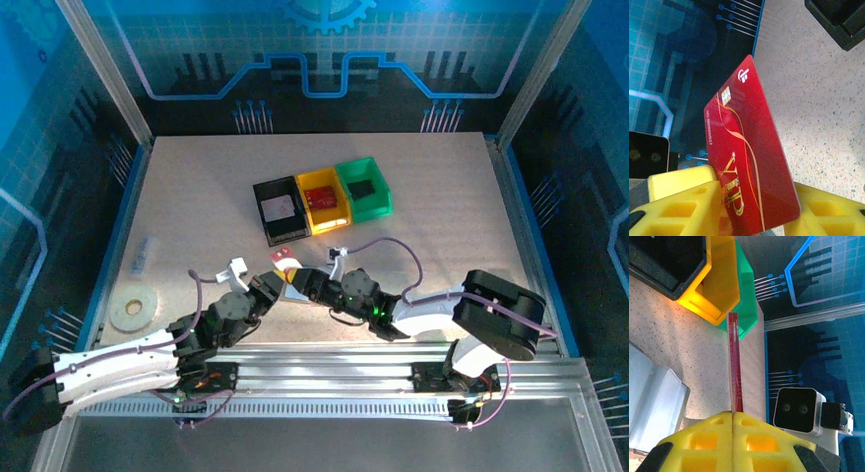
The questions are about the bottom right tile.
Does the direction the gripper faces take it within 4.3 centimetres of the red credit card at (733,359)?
yes

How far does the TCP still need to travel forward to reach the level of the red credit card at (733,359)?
7 millimetres

